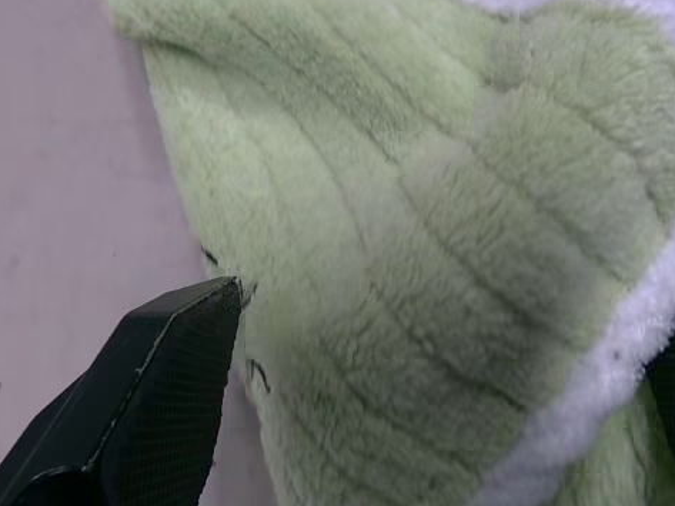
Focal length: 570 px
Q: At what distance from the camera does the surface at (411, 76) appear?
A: 10cm.
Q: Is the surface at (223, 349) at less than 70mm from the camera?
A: No.
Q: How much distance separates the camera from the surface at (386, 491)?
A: 8cm.
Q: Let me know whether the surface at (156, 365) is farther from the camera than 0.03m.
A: Yes.
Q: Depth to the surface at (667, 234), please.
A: 7cm.
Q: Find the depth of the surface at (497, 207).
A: 8cm.
